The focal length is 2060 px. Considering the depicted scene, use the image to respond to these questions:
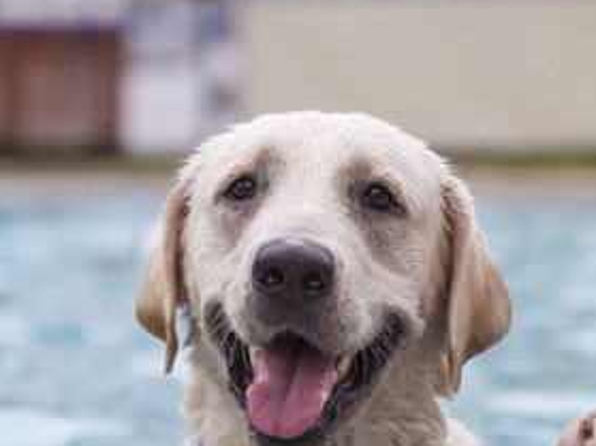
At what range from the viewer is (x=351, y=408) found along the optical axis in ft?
14.0

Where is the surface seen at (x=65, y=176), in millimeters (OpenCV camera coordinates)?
(-2130, -430, 18831)

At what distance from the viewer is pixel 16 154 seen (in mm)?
22380

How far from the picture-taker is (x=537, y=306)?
1187 cm

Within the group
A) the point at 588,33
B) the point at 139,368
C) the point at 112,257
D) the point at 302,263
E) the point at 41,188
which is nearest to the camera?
the point at 302,263

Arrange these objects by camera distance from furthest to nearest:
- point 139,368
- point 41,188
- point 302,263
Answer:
point 41,188, point 139,368, point 302,263

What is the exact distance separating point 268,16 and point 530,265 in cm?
892

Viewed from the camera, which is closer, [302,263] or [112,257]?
[302,263]

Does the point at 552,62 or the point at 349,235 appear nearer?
the point at 349,235

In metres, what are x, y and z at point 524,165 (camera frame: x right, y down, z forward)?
(2.21, -0.56, 20.05)

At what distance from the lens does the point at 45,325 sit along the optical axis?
1094cm

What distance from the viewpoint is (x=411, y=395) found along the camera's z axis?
14.7 feet

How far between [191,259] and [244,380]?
35 centimetres

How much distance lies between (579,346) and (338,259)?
6.38 m

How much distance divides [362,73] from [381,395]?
17.5 m

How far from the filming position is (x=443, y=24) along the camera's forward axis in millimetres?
21665

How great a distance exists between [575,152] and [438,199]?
17.0m

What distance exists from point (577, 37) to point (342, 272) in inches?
689

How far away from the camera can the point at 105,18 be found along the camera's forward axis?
75.0ft

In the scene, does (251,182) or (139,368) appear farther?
(139,368)

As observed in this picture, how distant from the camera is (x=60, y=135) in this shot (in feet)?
74.7

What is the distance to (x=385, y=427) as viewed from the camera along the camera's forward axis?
4.45 metres

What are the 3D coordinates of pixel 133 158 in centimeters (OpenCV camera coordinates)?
(-177, -69, 2210)
